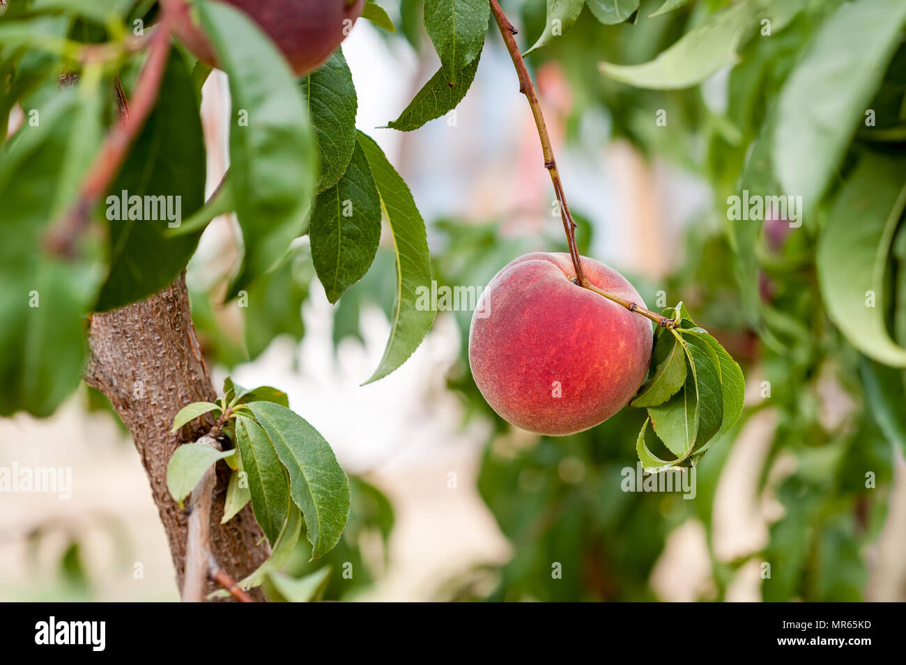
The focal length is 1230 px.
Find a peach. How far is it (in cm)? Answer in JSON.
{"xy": [557, 345], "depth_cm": 50.2}
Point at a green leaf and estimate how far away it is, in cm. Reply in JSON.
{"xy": [159, 195], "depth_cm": 39.4}
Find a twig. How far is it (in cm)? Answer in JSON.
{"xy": [113, 147], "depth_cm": 31.3}
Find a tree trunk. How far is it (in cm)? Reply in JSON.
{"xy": [150, 404], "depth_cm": 54.7}
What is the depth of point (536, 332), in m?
0.505
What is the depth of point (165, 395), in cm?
54.7
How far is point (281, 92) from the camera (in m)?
0.339
